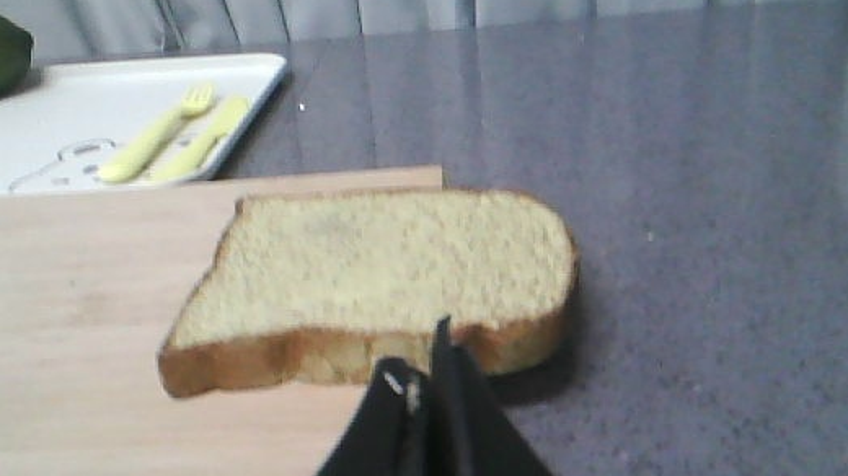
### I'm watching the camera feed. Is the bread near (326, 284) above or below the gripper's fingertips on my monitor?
above

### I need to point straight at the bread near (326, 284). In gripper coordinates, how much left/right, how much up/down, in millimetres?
left by 35 mm, down by 61 mm

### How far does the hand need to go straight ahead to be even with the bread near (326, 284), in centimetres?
about 16.3 cm

